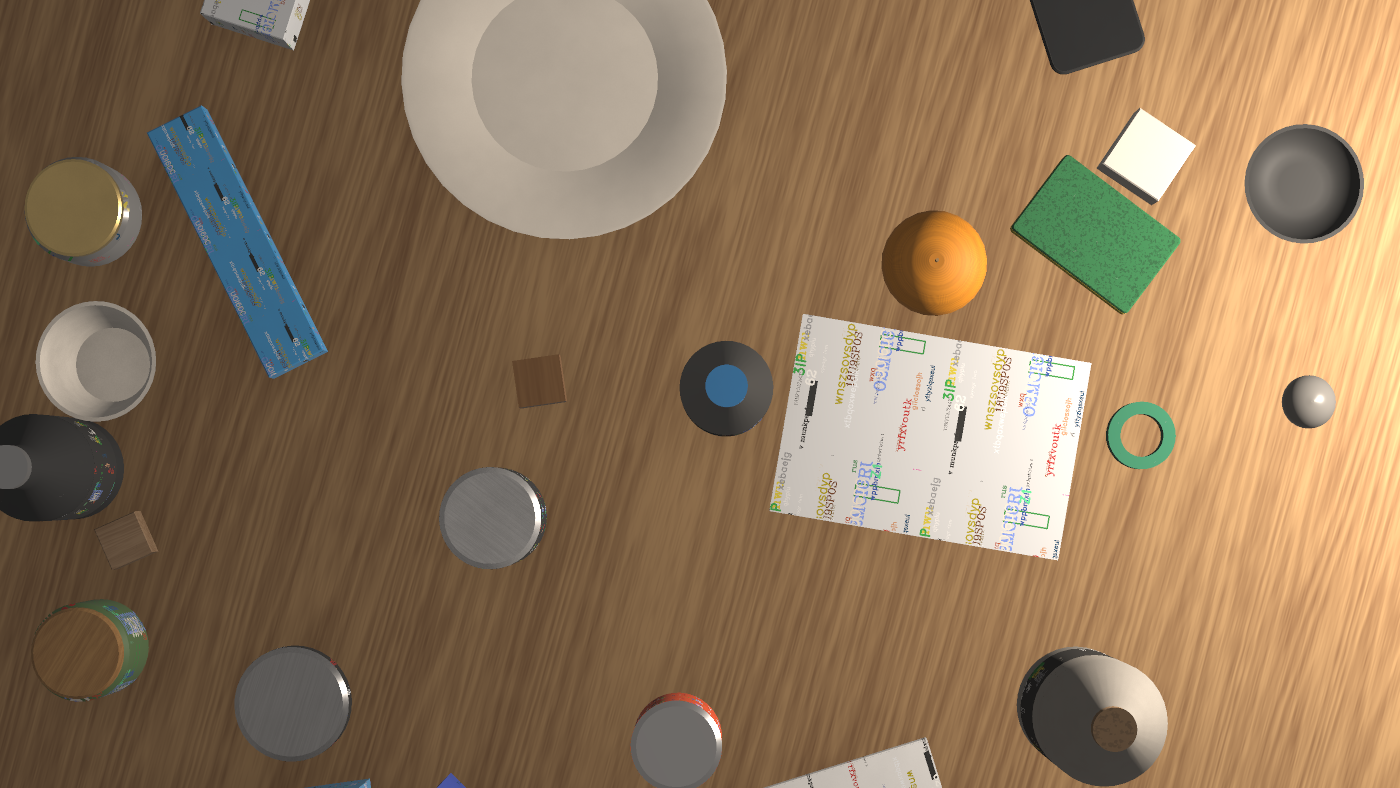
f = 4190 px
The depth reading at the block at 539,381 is 10.2 feet.
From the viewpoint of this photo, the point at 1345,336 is 10.3 feet away.
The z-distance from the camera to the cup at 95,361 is 10.3 feet.
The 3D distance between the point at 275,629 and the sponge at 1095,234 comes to 2.2 feet.
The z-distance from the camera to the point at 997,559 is 10.3 feet.
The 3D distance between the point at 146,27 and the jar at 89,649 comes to 1.6 feet.
